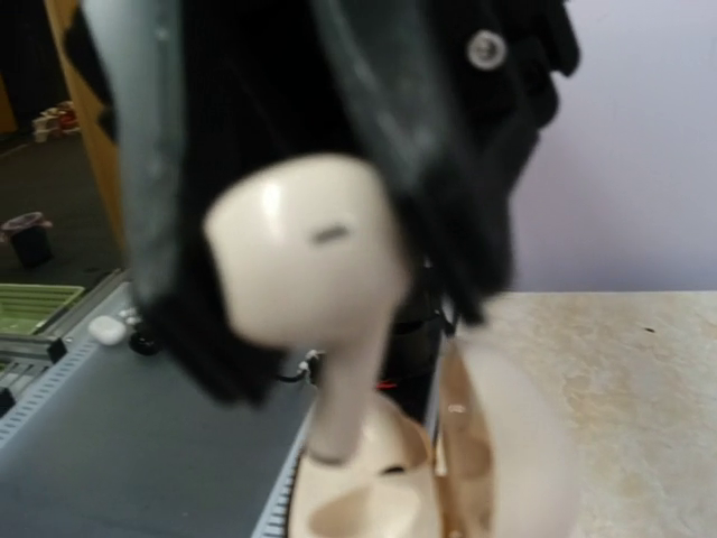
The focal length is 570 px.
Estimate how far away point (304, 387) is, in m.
0.61
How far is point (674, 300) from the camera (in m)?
0.65
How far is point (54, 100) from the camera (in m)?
4.79
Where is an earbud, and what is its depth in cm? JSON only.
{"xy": [305, 238], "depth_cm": 4.2}
